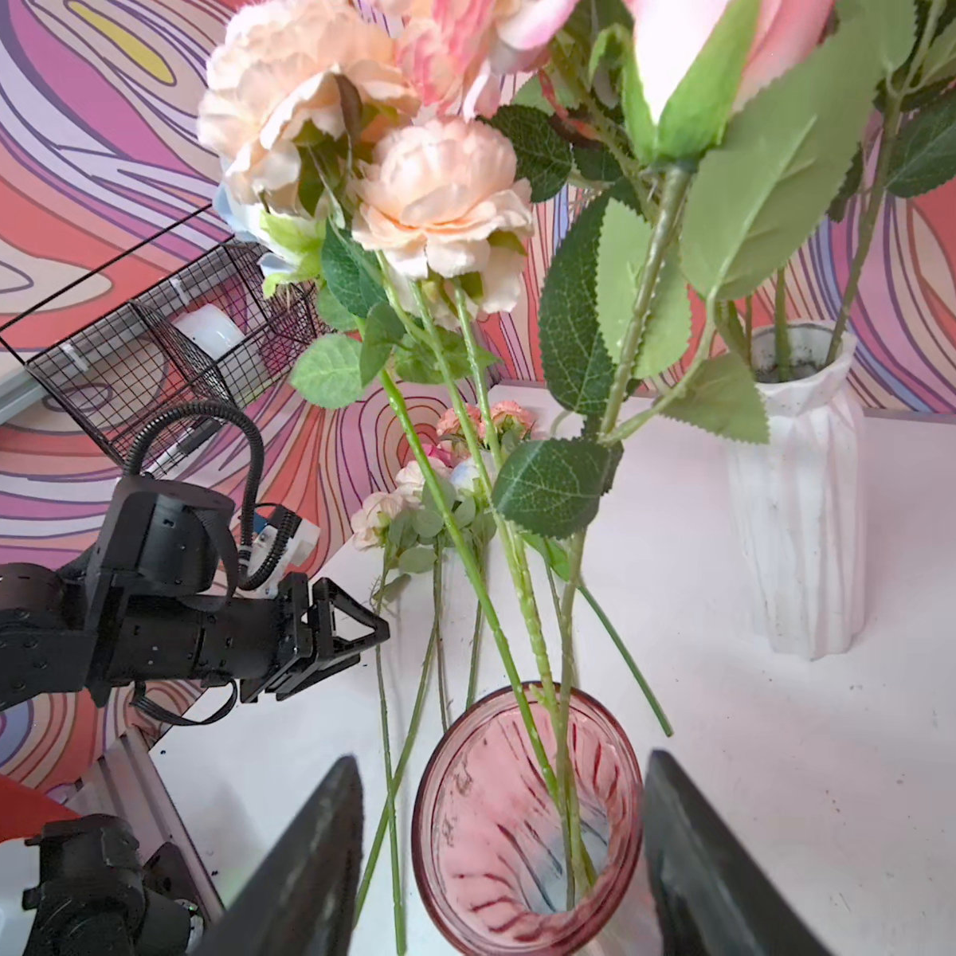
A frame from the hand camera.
Using a heat-style depth colormap where near is light and far is dark, would the tall fluted white vase at pixel <797, 492> or the stem at pixel <675, 184> be the darker patch? Answer the tall fluted white vase at pixel <797, 492> or the stem at pixel <675, 184>. the tall fluted white vase
With y growing downward, would a filter keeping objects whose y is smaller than the y of the tall fluted white vase at pixel <797, 492> keep the stem at pixel <675, 184>? yes
If the gripper swept sideways toward the tall fluted white vase at pixel <797, 492>, which of its sides, left or right, would the gripper reach first, as seen from the camera? left
If a banner gradually covered the image from the bottom up, which of the stem at pixel <675, 184> or the tall fluted white vase at pixel <797, 492> would be hidden first? the tall fluted white vase
